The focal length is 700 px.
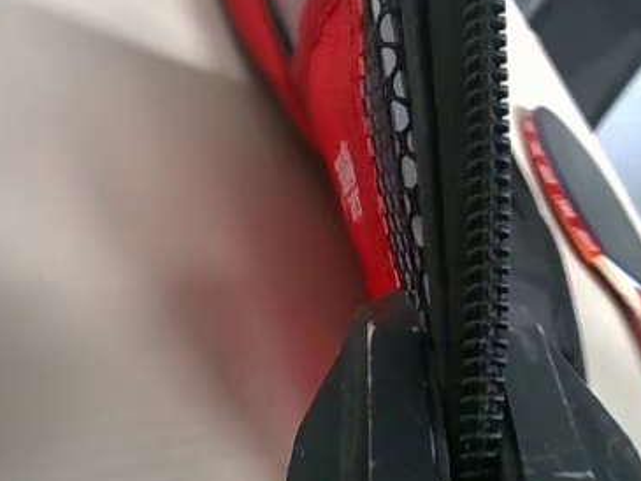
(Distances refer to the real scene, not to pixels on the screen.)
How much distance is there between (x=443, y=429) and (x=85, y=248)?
0.312 feet

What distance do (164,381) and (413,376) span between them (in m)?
0.075

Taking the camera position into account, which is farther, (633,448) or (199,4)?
(199,4)

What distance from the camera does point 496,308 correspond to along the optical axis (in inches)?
2.49

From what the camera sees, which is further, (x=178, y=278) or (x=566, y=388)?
(x=178, y=278)

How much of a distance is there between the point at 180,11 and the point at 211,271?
98 mm

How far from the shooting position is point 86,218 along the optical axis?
0.144m

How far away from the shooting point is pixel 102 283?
0.136 meters

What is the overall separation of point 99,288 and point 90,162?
34mm

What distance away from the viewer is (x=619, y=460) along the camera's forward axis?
0.060 m

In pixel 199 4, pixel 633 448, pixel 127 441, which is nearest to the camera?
pixel 633 448

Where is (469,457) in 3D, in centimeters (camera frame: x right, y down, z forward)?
(1.4, 2.0, 6.3)

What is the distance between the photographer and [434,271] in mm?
66

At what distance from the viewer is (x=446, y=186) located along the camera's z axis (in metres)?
0.063

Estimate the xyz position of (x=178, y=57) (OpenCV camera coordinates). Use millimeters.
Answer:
(-40, -52, 202)

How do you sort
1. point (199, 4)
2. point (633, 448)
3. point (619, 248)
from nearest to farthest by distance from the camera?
point (633, 448), point (199, 4), point (619, 248)

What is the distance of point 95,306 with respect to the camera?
13.2 centimetres

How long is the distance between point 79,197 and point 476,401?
107 mm

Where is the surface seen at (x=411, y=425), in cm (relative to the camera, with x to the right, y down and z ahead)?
(0.8, 1.7, 6.3)

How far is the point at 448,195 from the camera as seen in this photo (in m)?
0.063

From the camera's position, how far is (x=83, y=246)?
13.8 centimetres

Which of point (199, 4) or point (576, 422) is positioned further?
point (199, 4)
